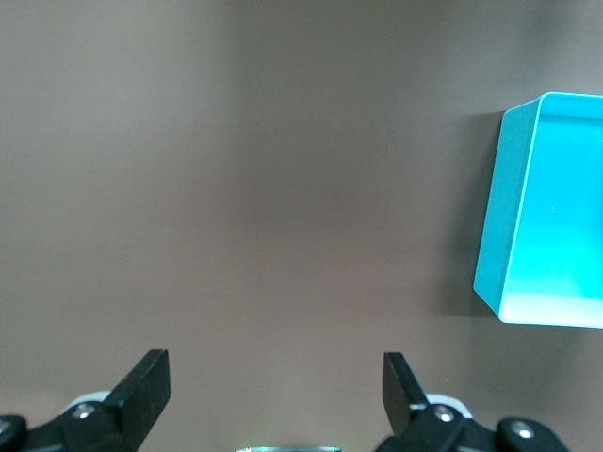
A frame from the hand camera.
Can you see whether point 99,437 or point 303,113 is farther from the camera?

point 303,113

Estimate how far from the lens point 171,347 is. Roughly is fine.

approx. 64 centimeters

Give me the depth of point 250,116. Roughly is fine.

approx. 56 centimeters

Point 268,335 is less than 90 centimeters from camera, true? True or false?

true

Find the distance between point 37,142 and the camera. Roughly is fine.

approx. 56 centimeters

